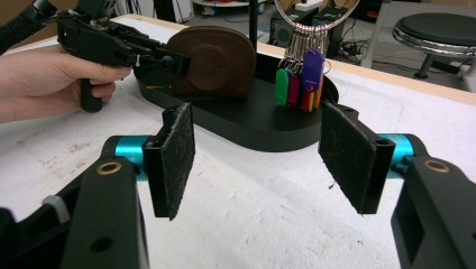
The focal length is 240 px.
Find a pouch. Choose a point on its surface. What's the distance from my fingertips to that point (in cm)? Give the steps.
Where the fingertips would meet: pixel (257, 148), depth ≈ 11.2 cm
Pouch: pixel (217, 62), depth ≈ 29.3 cm
Ahead = object depth − fingertip depth = 29.3 − 11.2 = 18.1 cm
Right of the fingertips ≈ -3.4 cm
Down from the fingertips ≈ -9.3 cm
Straight-line distance = √(ahead² + right² + down²) = √(18.1² + (-3.4)² + (-9.3)²) = 20.6 cm
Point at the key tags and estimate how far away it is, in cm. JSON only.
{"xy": [300, 84], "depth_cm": 27.2}
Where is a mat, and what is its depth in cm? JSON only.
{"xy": [253, 224], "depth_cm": 19.9}
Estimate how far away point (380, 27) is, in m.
1.494
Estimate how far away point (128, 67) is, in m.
0.279
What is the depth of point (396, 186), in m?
0.222
